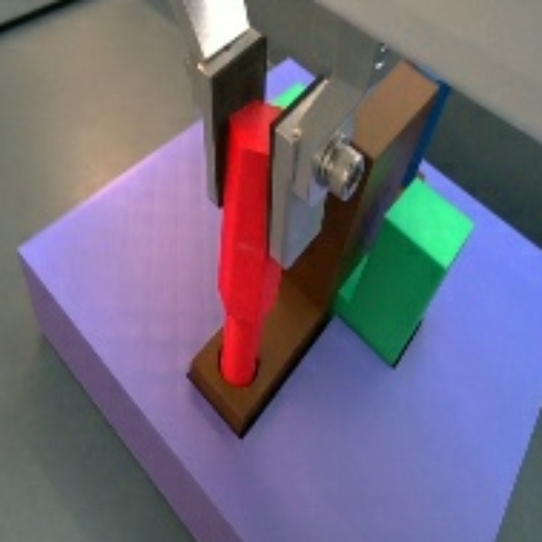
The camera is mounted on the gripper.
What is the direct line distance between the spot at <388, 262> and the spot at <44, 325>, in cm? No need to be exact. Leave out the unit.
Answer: 19
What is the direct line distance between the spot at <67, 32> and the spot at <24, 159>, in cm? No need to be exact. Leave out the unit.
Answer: 14
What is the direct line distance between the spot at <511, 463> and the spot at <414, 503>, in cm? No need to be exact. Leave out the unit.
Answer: 5
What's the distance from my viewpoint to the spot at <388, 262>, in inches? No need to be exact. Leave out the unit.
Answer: 8
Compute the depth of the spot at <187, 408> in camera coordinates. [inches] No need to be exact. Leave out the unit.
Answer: 8
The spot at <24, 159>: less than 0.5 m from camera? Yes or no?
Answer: Yes.
